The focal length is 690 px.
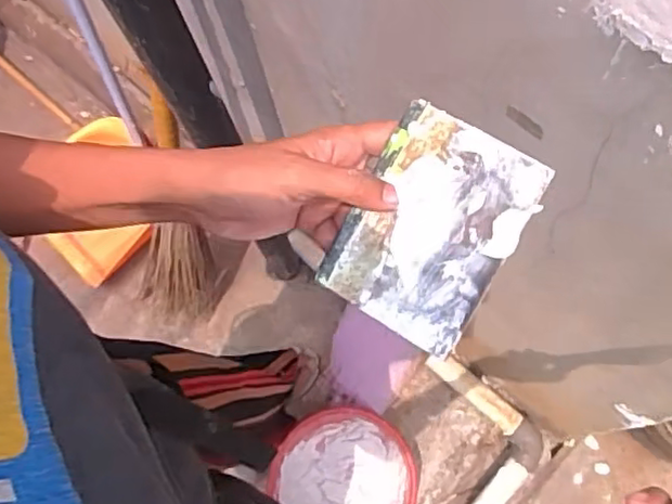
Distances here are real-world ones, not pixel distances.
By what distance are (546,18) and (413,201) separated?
0.448 feet

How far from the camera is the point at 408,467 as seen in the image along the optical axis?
122.3cm

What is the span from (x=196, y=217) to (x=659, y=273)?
0.37 metres

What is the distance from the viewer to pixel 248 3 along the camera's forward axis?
0.69 metres

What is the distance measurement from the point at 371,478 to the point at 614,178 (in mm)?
920

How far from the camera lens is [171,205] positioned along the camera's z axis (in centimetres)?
39.2

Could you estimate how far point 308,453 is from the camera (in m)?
1.26

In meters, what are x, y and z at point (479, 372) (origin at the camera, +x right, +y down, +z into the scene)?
(0.277, 0.224, 1.269)

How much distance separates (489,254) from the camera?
355 millimetres

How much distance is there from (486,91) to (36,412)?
0.36 m

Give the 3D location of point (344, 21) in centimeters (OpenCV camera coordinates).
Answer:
(1.1, -20.0, 58.7)

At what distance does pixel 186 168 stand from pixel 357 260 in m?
0.10

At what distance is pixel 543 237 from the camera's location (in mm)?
632

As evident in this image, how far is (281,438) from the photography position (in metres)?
1.21

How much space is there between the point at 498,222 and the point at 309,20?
356 mm

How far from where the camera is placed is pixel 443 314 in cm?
36.4

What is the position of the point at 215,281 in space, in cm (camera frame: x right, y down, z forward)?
(-22.1, 5.3, 137.6)

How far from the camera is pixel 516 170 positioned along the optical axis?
353mm
